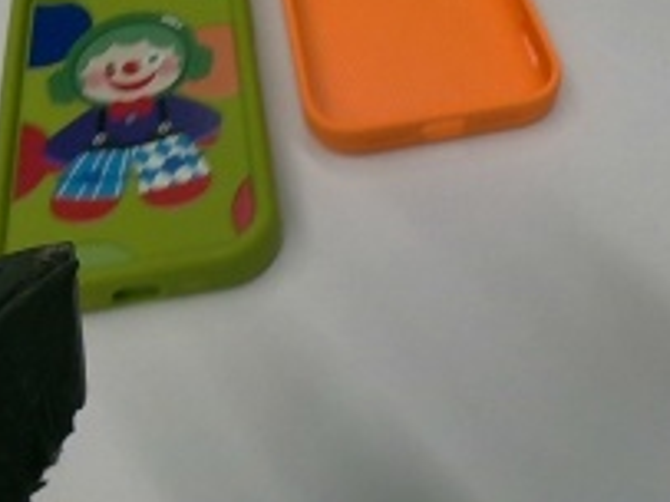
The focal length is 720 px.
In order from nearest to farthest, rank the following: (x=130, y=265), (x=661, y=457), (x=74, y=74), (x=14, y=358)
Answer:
1. (x=14, y=358)
2. (x=661, y=457)
3. (x=130, y=265)
4. (x=74, y=74)

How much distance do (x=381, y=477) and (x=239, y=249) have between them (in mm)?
61

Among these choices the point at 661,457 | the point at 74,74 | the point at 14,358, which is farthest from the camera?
the point at 74,74

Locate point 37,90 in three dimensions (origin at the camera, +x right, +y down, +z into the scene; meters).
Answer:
(-0.086, -0.047, 0.206)

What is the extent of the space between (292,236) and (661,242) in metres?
0.093

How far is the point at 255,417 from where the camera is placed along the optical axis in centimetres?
16.5

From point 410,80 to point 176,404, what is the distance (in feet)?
0.364

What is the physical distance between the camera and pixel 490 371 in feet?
0.541

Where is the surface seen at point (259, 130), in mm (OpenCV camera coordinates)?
(-20, -32, 190)

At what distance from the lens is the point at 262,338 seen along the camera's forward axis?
0.174 meters

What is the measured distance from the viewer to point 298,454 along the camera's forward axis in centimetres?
16.0

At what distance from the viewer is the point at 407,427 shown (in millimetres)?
161

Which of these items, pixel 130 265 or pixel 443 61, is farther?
pixel 443 61

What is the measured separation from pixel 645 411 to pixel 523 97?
86mm

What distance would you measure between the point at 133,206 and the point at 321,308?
55 millimetres

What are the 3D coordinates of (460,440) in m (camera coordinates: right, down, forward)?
(0.027, 0.041, 0.158)

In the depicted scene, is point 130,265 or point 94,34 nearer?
point 130,265

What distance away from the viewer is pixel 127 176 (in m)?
0.187

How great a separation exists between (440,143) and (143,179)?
81 mm

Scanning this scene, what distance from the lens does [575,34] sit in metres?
0.213

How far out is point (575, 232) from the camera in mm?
180

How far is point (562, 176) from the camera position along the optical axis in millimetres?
189

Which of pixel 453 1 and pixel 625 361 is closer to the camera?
pixel 625 361
